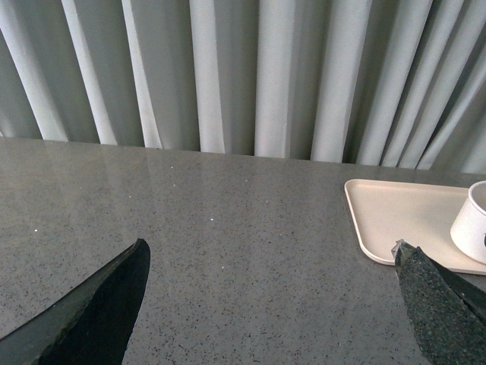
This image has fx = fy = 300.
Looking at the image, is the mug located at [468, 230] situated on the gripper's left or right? right
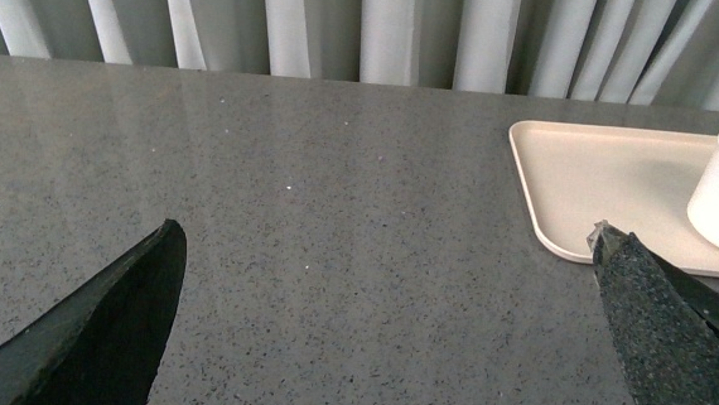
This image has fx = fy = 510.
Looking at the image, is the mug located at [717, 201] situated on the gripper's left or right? right
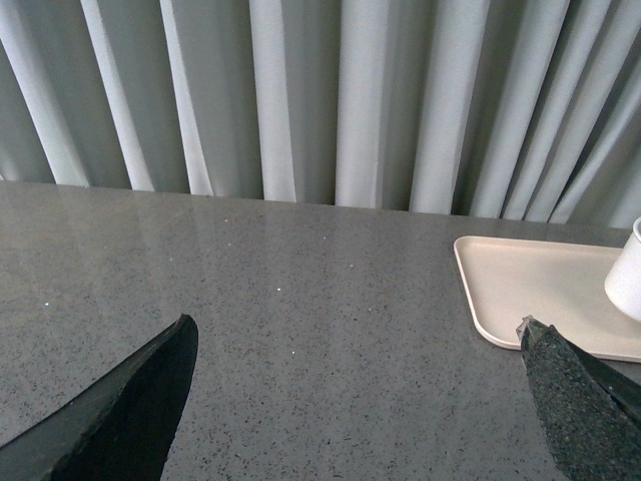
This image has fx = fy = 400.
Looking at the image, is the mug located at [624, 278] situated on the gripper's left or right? right
